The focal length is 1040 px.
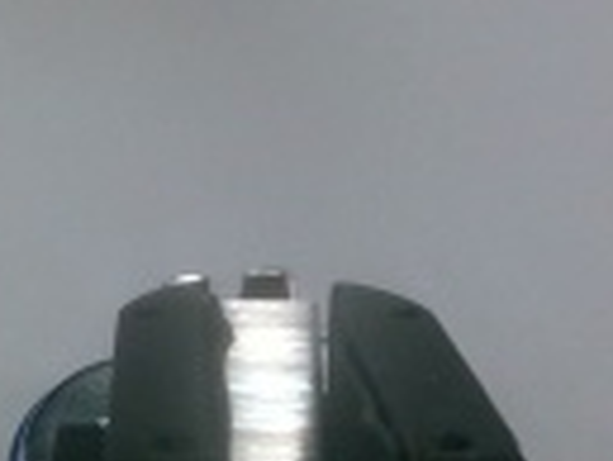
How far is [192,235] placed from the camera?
170 millimetres

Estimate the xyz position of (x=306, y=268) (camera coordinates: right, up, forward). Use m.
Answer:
(-0.001, -0.006, 0.169)

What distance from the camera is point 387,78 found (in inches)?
7.68

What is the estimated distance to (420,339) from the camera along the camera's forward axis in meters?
0.092

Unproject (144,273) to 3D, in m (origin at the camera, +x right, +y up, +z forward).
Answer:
(-0.026, -0.007, 0.165)

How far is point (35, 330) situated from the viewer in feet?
0.511

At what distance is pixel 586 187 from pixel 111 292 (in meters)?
0.084

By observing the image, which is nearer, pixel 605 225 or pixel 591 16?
pixel 605 225

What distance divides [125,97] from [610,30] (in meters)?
0.093

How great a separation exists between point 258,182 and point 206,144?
1.2 centimetres

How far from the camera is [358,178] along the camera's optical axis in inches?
7.12

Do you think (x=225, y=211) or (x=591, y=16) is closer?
(x=225, y=211)

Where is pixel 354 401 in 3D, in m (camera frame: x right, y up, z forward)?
(0.004, -0.014, 0.086)

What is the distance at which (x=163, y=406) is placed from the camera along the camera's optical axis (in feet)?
0.263

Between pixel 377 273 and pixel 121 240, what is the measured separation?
0.138ft

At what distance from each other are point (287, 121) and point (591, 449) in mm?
75

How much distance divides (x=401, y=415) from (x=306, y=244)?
94mm

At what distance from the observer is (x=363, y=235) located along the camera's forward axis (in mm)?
174

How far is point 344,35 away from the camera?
0.200 metres

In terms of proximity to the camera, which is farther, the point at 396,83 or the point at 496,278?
the point at 396,83

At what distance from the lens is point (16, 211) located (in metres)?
0.168
